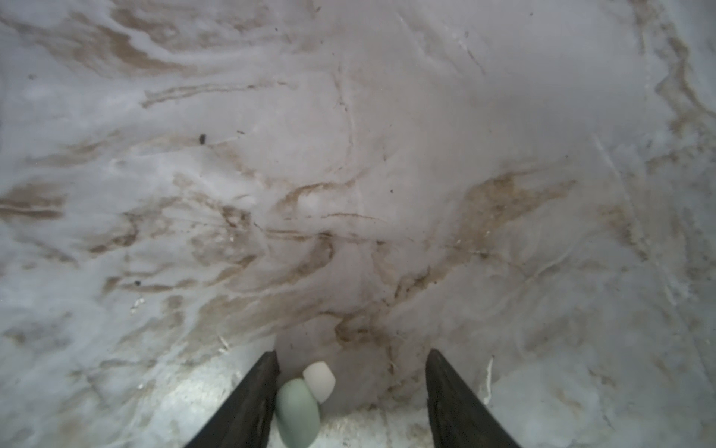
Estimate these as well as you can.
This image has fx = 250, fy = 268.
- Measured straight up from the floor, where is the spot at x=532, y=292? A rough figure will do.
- 0 mm
